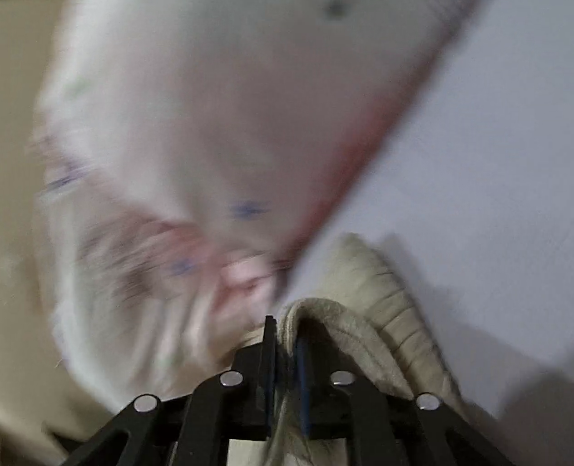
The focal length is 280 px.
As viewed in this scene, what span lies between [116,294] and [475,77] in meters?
0.361

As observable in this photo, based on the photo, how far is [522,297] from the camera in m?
0.060

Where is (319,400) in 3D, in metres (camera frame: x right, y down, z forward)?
(0.010, 0.050, 0.072)

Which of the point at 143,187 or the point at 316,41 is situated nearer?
the point at 316,41

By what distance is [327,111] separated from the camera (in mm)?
169

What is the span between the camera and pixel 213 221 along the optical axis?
21.5 cm

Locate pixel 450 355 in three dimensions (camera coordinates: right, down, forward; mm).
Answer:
(58, 42, 79)

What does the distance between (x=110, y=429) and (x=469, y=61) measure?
8.29 inches

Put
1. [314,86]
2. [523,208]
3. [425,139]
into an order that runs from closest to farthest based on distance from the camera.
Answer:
[523,208] < [425,139] < [314,86]

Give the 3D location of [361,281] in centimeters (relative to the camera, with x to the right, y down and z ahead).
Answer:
(3.5, 2.2, 12.7)

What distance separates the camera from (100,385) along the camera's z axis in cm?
30.1

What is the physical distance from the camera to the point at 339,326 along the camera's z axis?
4.13 inches

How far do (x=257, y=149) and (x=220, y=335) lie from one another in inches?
7.48

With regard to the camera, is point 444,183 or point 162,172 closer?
point 444,183

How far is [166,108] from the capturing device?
153 millimetres

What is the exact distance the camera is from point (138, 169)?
0.181m

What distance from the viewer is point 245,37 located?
131 millimetres

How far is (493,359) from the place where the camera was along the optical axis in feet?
0.205

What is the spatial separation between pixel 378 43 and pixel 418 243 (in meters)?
0.129

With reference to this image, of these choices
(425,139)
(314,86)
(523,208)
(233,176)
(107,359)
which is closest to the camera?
(523,208)

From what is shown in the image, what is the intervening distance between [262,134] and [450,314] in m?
0.147

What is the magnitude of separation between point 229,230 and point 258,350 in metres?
0.140

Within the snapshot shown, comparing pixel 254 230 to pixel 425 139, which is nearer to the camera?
pixel 425 139
